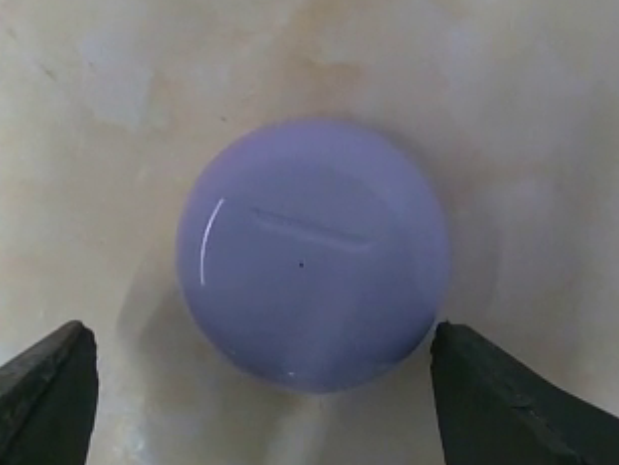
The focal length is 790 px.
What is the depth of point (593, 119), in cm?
14.6
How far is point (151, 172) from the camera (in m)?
0.16
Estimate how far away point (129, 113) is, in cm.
15.8
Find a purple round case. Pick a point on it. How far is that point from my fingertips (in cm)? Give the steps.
Where the fingertips would meet: at (271, 339), depth ≈ 14.9 cm
Purple round case: at (310, 252), depth ≈ 14.2 cm
Forward = object depth - fingertip depth = 14.2 - 14.9 = -0.7 cm
Right of the fingertips ≈ 0.7 cm
Down from the fingertips ≈ -1.6 cm
Straight-line distance = √(forward² + right² + down²) = √((-0.7)² + 0.7² + (-1.6)²) = 1.9 cm
